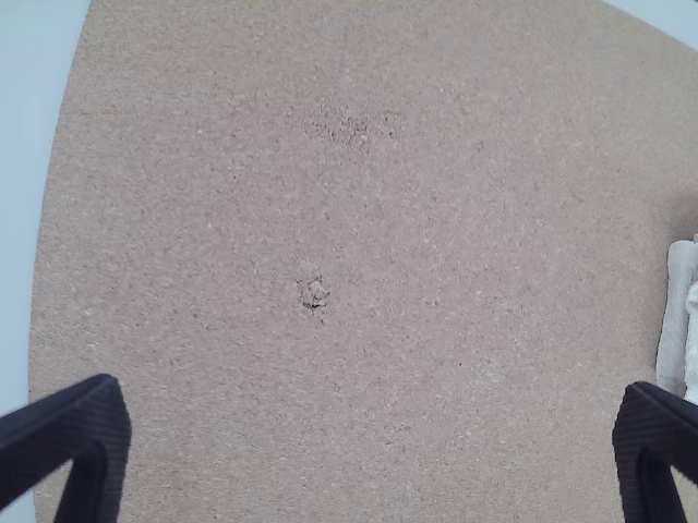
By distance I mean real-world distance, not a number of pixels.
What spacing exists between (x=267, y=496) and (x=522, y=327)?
13.9 cm

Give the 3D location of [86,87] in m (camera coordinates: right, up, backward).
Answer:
(-0.123, 0.079, -0.217)

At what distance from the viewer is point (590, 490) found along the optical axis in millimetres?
286

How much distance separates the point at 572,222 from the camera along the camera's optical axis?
28.7 centimetres

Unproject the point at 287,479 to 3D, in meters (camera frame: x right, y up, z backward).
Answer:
(-0.037, -0.087, -0.238)

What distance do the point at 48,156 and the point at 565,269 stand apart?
0.246 meters

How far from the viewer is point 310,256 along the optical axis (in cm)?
24.5

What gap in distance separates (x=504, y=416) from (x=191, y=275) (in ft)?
0.506

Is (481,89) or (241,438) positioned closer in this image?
(241,438)

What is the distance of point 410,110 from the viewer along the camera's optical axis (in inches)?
10.29

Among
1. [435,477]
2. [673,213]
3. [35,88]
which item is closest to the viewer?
[35,88]

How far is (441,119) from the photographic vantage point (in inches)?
10.47

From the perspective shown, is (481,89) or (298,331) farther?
(481,89)

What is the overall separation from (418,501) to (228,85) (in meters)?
0.201

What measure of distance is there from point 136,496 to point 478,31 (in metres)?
0.268

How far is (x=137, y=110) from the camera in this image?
0.225 meters

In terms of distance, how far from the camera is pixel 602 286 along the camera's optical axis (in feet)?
0.955

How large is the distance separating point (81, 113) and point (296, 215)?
10.5 cm

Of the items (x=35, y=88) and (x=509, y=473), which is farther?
(x=509, y=473)

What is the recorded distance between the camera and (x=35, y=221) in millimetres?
210

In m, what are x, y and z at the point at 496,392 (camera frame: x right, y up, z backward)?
(0.056, -0.056, -0.269)

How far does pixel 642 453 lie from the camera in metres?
0.088

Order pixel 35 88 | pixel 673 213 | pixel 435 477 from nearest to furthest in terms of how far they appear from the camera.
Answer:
1. pixel 35 88
2. pixel 435 477
3. pixel 673 213
